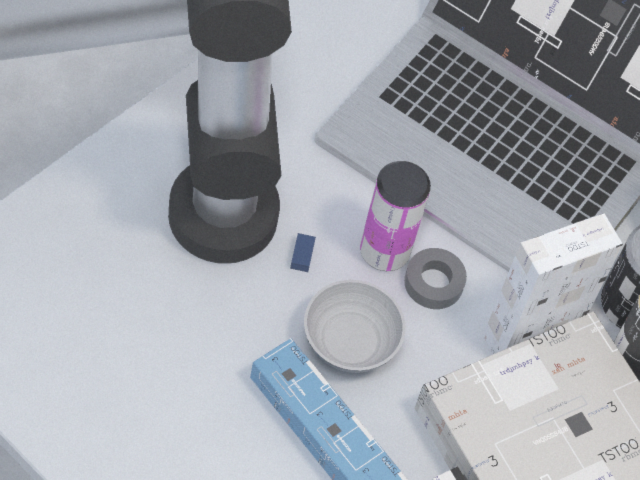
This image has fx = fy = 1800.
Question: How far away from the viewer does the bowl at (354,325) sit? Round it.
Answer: 6 ft

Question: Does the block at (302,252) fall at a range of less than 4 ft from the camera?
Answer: No

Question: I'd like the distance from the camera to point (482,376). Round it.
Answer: 6 ft

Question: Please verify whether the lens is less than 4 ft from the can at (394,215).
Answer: No

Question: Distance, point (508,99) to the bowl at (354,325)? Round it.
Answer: 1 ft

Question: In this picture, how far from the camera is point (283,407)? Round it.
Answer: 6 ft

